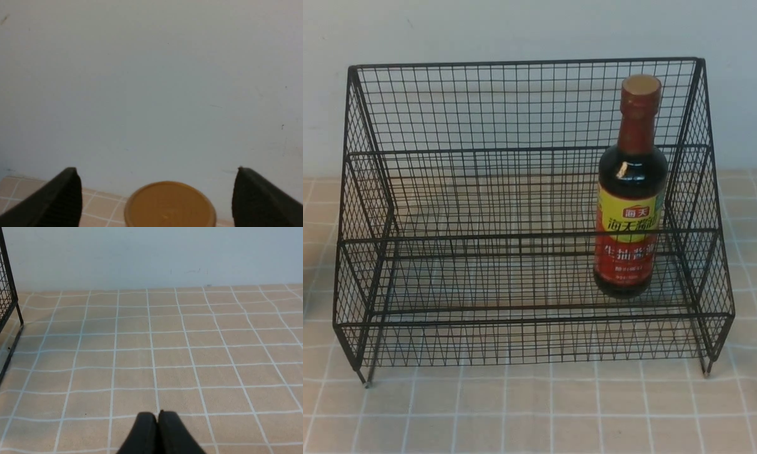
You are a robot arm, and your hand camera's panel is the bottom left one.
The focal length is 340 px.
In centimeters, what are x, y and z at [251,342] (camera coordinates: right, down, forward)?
(13.4, 0.3, 45.7)

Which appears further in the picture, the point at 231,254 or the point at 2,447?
the point at 231,254

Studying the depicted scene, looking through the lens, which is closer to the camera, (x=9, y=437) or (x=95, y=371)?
(x=9, y=437)

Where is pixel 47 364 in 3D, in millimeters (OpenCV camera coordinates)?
(-129, 29, 418)

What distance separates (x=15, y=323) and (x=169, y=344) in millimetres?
232

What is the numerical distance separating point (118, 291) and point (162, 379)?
0.812ft

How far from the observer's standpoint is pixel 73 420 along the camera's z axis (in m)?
0.34

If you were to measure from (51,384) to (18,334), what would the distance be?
5.09 inches

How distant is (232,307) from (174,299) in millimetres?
95

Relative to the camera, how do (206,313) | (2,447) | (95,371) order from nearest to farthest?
(2,447), (95,371), (206,313)

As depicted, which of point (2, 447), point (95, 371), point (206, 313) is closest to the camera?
point (2, 447)

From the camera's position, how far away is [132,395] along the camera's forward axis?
37.2 centimetres

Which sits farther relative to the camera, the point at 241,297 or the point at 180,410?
the point at 241,297

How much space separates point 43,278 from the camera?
582mm

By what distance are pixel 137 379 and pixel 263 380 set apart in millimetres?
146

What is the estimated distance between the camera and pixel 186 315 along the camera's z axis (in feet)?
1.70

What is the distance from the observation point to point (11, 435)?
1.065 feet

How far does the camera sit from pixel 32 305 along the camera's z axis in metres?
0.55

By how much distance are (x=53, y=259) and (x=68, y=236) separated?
0.05 m

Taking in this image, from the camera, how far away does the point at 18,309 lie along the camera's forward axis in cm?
50.7

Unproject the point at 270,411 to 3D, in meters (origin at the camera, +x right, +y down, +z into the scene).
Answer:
(0.123, 0.074, 0.351)

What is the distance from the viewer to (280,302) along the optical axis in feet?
1.81

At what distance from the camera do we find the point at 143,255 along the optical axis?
57.2 centimetres
